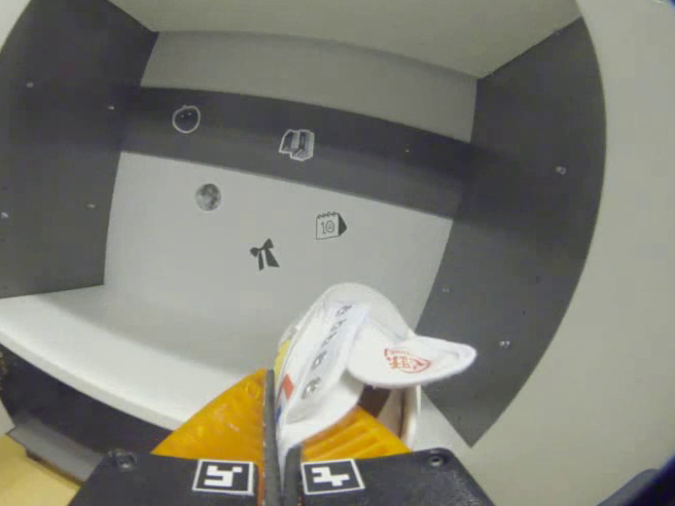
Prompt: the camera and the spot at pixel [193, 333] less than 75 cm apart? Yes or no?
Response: yes

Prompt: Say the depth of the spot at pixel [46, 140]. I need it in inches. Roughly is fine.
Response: 9 in

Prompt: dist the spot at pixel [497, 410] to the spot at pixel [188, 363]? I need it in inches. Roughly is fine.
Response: 11 in

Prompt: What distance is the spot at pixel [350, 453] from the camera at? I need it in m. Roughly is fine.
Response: 0.09 m

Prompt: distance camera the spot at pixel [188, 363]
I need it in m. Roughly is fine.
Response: 0.29 m

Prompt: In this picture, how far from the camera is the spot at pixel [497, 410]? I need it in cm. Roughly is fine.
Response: 19 cm

